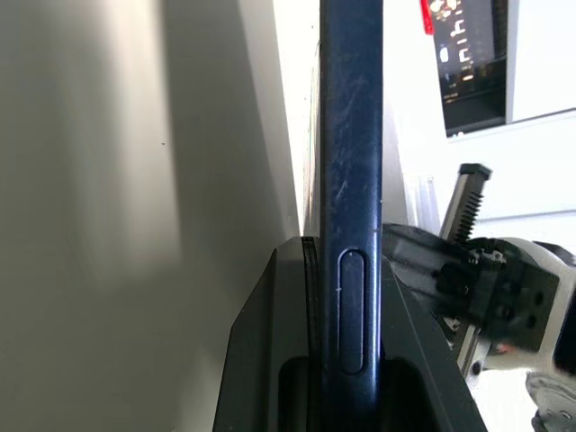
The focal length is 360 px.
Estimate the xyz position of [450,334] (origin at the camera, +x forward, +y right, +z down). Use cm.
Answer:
(15.3, 7.0, 5.0)

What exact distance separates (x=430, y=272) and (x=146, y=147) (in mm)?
117

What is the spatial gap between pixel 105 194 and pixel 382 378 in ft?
0.226

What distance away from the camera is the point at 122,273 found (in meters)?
0.080

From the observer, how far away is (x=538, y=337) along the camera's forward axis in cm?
14.7

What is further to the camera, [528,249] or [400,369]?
[528,249]

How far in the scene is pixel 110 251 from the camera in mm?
78

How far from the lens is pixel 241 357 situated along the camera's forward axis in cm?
6.1

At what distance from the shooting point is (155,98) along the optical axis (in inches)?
3.66

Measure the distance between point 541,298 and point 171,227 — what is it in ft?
0.490

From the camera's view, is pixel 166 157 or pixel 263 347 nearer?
pixel 263 347

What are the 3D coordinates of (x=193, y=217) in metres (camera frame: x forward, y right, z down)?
(0.095, -0.026, 0.000)

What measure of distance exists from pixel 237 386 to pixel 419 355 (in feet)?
0.102

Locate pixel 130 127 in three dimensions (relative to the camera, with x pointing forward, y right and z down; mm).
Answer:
(86, -39, -22)

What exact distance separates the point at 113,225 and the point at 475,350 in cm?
14.6

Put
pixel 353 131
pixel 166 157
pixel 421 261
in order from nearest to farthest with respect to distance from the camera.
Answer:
pixel 353 131
pixel 166 157
pixel 421 261

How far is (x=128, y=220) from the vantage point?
8.2cm

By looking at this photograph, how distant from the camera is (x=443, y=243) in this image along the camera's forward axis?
14.6cm

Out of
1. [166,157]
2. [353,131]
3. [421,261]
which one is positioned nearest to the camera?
[353,131]

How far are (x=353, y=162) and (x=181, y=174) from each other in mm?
54

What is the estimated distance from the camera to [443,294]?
0.149m

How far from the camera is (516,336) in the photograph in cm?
14.7

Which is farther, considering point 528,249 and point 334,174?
point 528,249
